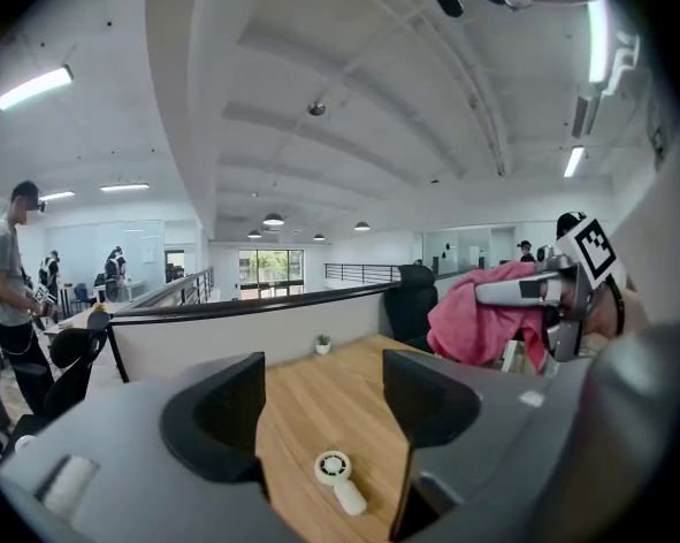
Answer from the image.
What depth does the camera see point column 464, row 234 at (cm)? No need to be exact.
490 centimetres

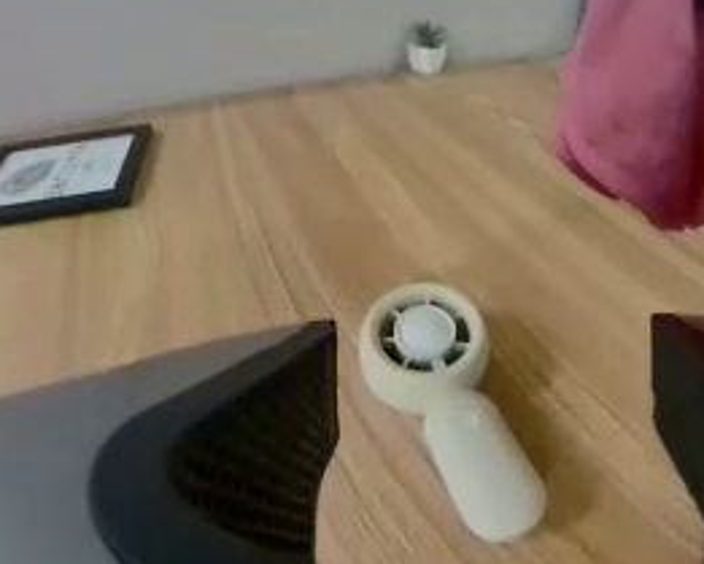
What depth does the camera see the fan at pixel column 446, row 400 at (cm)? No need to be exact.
23 centimetres

